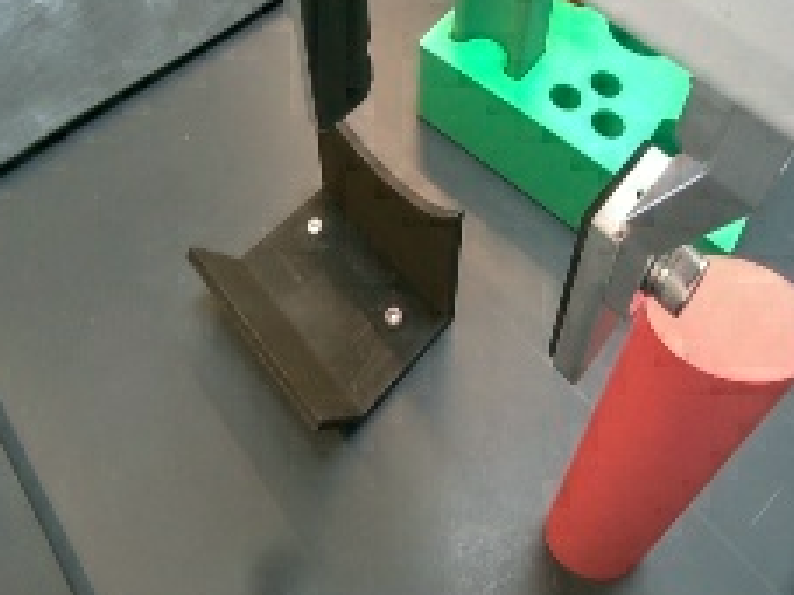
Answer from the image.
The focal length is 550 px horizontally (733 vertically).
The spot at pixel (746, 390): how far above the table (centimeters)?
15
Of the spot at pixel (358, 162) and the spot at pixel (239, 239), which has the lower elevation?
spot at pixel (239, 239)
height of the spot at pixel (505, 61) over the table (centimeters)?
5
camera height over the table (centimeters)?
28
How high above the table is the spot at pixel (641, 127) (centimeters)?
5
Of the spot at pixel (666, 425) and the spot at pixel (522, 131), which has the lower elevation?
spot at pixel (522, 131)
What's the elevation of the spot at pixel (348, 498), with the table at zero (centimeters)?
0
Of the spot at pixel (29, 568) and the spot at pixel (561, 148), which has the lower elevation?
spot at pixel (29, 568)
